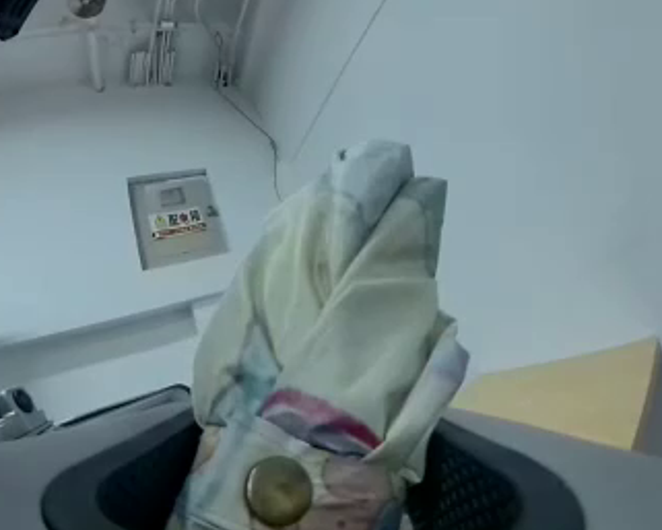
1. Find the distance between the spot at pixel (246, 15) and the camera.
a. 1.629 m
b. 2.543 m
a
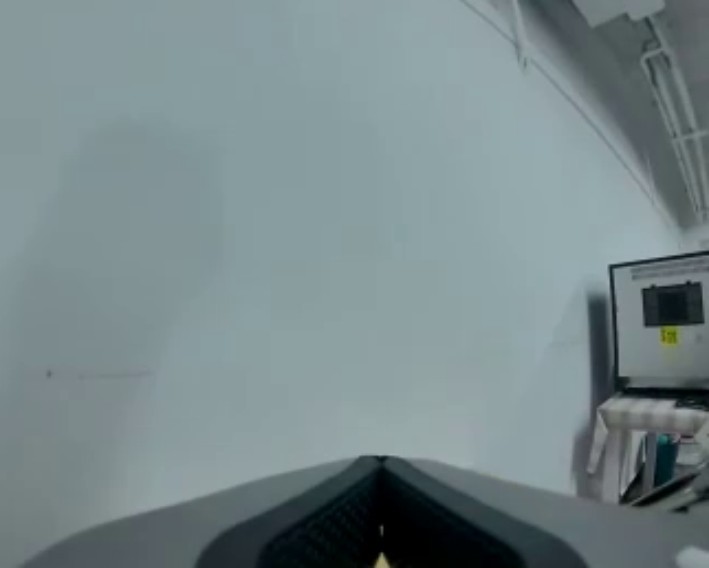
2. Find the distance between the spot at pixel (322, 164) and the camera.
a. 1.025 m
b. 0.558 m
b
